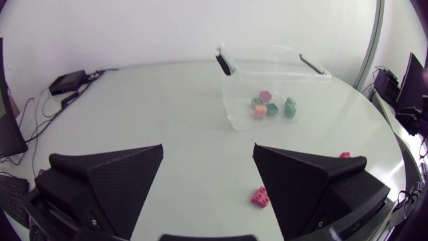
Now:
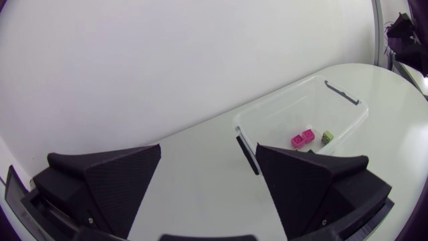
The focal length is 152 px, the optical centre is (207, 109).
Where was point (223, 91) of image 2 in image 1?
[211, 42]
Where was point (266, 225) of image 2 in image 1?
[219, 149]
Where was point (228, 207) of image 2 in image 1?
[186, 125]
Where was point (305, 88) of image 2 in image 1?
[282, 52]
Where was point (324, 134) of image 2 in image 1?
[288, 99]
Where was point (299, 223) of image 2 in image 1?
on the gripper
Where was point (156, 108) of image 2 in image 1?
[150, 36]
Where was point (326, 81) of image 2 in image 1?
[300, 54]
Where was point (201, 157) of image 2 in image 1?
[174, 84]
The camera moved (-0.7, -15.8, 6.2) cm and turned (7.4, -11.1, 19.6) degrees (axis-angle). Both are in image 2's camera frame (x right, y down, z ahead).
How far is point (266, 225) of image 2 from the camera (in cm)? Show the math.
In image 1: (219, 149)
Lens distortion: too large to triangulate
Depth by eye ≈ 25.4 cm
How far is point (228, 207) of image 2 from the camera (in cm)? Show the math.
In image 1: (186, 125)
Lens distortion: too large to triangulate
Depth by eye ≈ 32.8 cm
